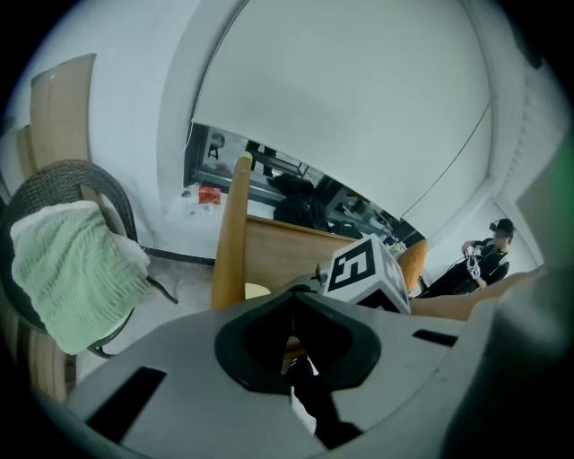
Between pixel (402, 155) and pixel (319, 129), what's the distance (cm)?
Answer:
58.3 cm
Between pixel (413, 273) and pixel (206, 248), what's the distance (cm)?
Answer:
142.3 cm
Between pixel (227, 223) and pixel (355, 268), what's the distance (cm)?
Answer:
13.8 cm
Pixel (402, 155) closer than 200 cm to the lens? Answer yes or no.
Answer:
yes
